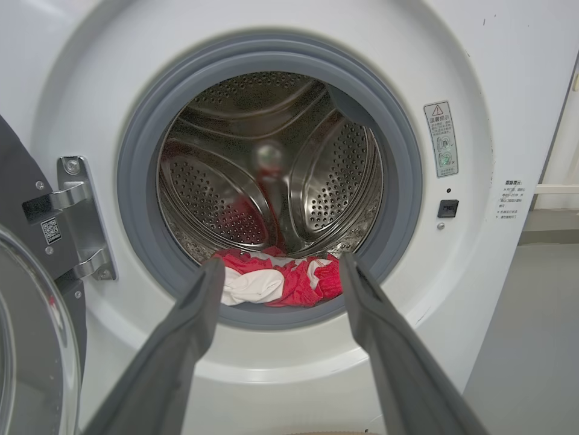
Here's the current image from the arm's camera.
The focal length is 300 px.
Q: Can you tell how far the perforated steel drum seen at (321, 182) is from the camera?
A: 24.4 inches from the camera.
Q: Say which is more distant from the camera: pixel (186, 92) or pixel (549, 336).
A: Pixel (549, 336) is deeper.
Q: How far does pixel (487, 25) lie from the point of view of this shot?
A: About 9.8 inches from the camera.
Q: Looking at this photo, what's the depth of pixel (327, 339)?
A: Estimated at 15.2 inches.
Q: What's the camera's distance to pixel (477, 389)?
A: About 23.4 inches from the camera.
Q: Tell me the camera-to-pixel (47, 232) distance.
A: 9.2 inches or so.
